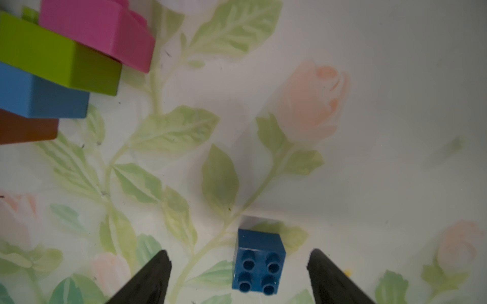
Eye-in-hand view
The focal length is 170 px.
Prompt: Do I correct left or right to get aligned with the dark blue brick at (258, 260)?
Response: right

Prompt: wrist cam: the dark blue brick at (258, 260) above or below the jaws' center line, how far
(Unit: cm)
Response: Estimate: 1.9 centimetres down.

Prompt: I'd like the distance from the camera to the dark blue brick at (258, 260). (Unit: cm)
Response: Estimated at 11.3 centimetres.

